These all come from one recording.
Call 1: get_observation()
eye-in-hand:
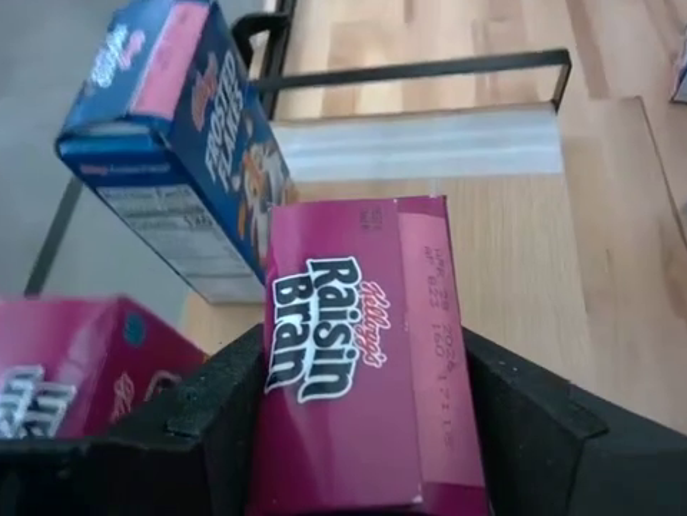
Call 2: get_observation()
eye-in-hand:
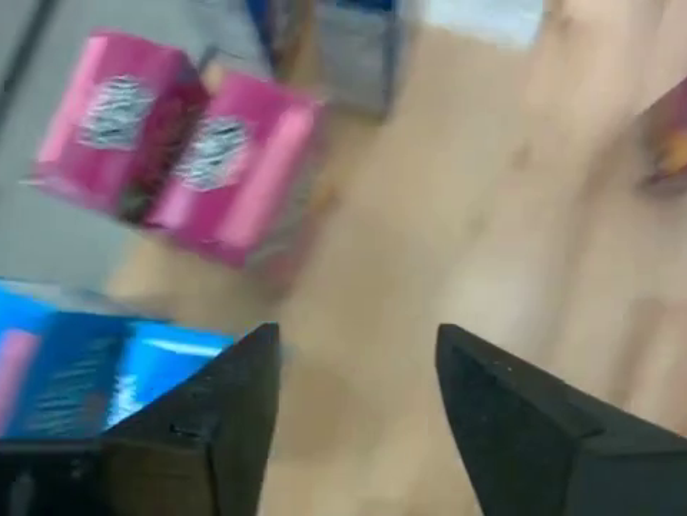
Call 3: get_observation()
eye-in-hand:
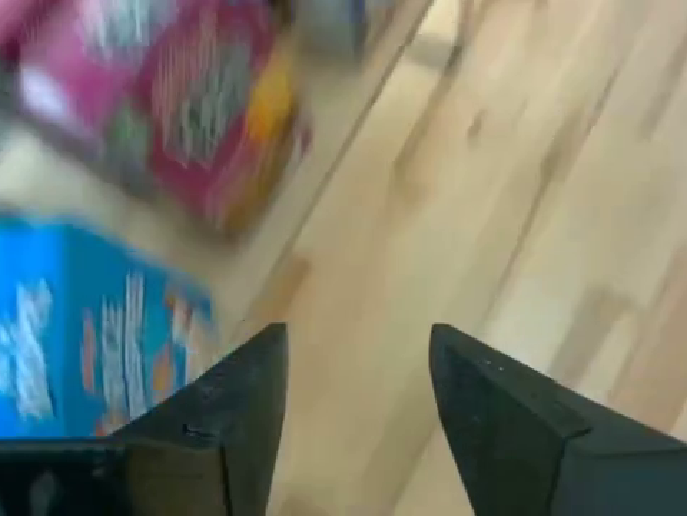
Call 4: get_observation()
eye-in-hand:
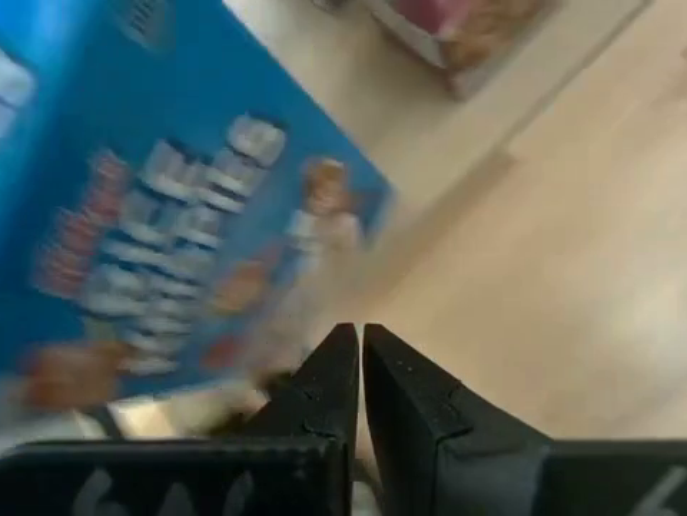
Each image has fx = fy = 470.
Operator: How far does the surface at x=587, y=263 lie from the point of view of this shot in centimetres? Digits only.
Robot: 27.5
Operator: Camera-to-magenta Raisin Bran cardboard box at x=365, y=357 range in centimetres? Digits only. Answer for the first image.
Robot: 7.8
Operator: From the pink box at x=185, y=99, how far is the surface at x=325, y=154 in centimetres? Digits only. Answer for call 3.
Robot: 11.0
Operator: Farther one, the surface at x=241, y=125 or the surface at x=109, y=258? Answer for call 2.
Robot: surface at x=109, y=258
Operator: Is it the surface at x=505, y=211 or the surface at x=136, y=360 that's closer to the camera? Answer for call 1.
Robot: surface at x=136, y=360
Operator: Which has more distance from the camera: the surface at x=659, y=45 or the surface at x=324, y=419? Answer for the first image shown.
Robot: surface at x=659, y=45
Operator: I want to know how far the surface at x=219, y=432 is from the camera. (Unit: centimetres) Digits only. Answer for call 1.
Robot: 6.3
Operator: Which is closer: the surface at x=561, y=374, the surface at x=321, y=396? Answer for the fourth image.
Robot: surface at x=321, y=396
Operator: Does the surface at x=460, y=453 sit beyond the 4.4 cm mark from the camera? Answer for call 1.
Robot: yes
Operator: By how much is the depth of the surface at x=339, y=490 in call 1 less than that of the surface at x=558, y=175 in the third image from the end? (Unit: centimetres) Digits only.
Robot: 37.0
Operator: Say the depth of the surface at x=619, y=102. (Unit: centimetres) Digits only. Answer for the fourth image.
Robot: 27.9
